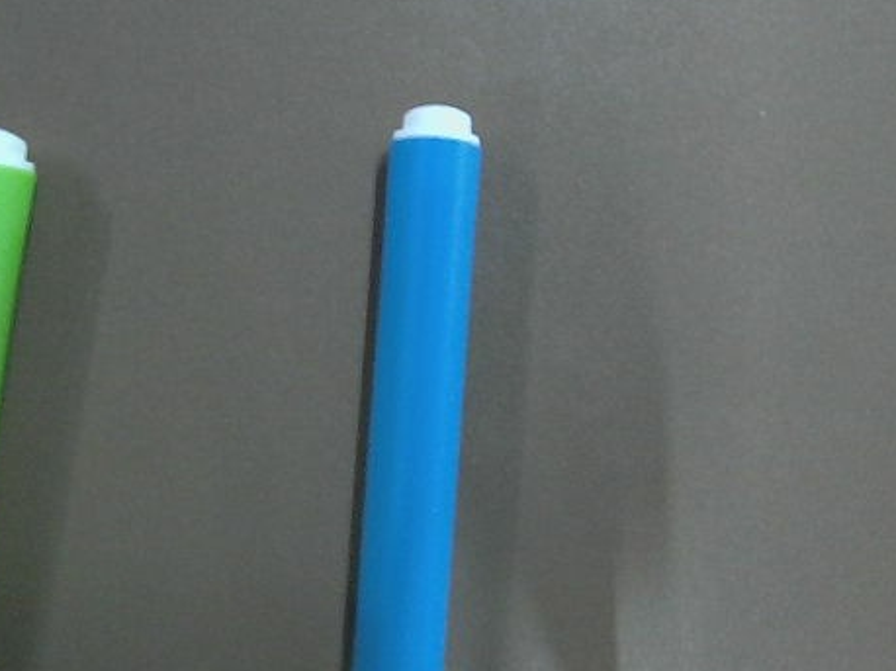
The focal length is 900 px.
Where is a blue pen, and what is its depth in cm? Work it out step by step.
Location: (435, 149)
Endpoints: (372, 403), (460, 410)
Apparent size = sqrt((460 - 372)^2 + (410 - 403)^2) = 88 px
Actual size: about 1.5 cm
Depth = focal length * actual size / apparent size = 900 * 1.5 / 88 = 15.3 cm
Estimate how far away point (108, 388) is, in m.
0.160
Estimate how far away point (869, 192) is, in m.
0.168
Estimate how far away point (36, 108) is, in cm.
16.2
